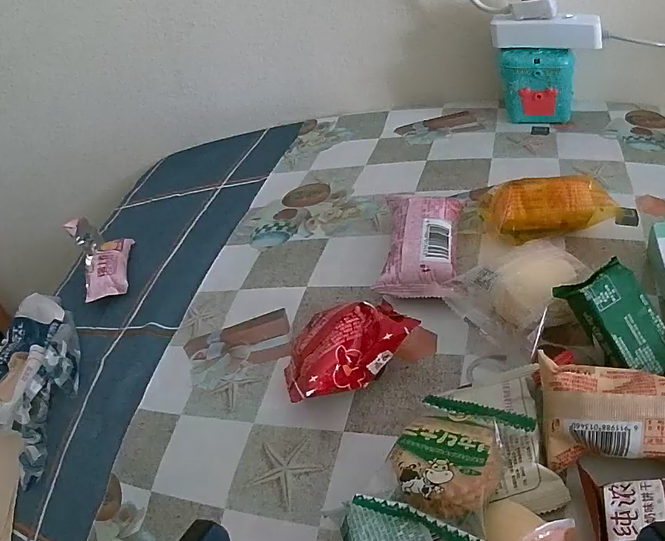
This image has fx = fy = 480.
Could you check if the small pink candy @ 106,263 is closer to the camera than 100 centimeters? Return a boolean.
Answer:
true
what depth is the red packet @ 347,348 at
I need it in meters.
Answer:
0.280 meters
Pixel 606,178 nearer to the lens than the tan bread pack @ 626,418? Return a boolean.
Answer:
false
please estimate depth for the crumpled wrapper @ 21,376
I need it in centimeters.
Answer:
39.9 centimeters
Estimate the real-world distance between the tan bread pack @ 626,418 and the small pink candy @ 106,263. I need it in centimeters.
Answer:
48.9 centimeters
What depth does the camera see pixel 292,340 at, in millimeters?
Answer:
344 millimeters
